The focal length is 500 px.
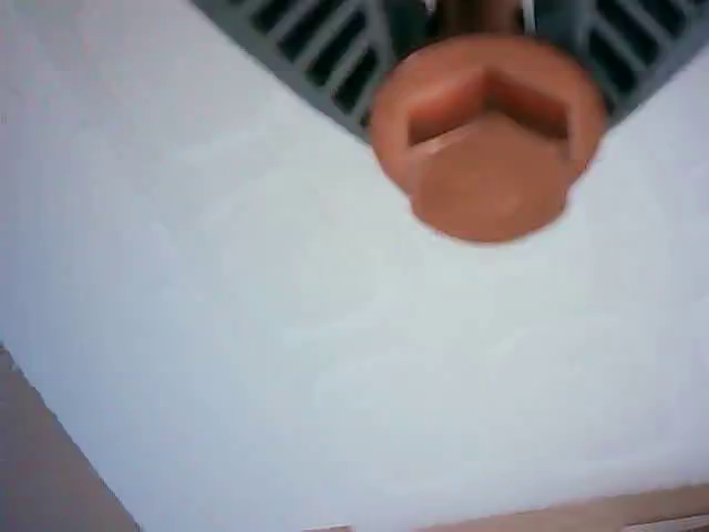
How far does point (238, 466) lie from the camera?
0.22 m

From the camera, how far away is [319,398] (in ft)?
0.80

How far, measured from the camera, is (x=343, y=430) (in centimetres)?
24.4

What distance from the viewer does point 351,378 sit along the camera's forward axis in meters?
0.25

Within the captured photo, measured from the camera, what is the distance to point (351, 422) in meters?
0.25

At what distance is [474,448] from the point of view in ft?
0.86
